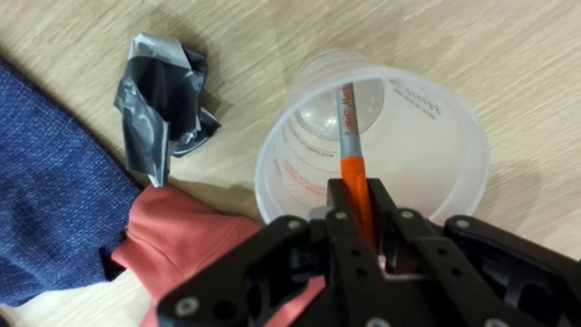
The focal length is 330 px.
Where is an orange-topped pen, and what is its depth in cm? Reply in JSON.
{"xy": [353, 168], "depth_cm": 16.2}
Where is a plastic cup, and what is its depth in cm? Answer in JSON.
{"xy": [422, 147], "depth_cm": 18.1}
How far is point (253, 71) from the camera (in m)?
0.220
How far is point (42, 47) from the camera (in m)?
0.208
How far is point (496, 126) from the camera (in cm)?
24.6
